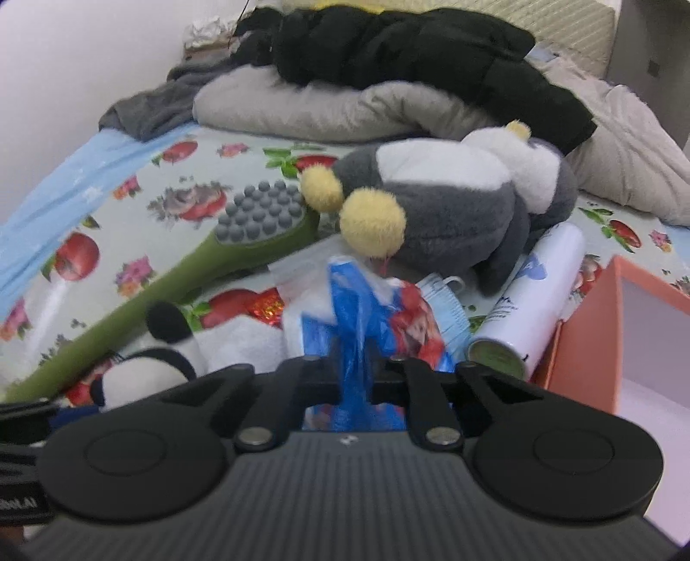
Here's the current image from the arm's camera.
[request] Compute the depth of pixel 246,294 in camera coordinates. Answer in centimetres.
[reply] Approx. 29.5 centimetres.
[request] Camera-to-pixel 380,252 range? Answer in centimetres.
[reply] Approx. 23.1 centimetres.
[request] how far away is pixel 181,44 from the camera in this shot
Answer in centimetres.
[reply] Approx. 126.3 centimetres.
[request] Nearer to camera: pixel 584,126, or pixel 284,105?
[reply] Pixel 584,126.
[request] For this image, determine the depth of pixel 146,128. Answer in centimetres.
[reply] Approx. 52.5 centimetres.
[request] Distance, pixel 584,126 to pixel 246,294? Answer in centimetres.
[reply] Approx. 49.6 centimetres.
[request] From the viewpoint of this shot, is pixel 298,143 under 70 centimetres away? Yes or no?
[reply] Yes.
